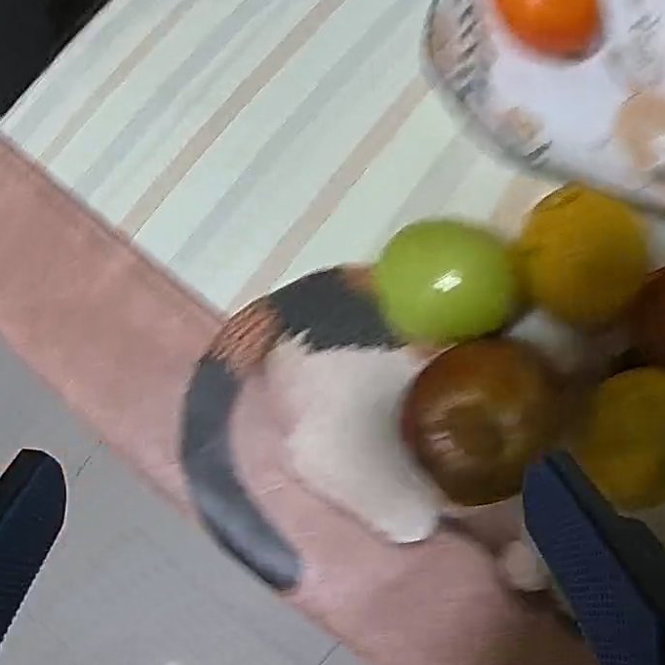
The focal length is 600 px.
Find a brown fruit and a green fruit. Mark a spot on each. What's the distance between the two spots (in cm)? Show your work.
Brown fruit: at (479, 415), depth ≈ 20.6 cm
Green fruit: at (446, 275), depth ≈ 22.7 cm
Difference across the image ≈ 5.2 cm
Depth difference = 22.7 - 20.6 = 2.1 cm
Distance = √(difference across the image² + depth difference²) = √(5.2² + 2.1²) = 5.6 cm
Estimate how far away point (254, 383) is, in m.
0.281
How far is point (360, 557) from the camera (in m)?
0.248
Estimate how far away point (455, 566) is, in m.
0.239
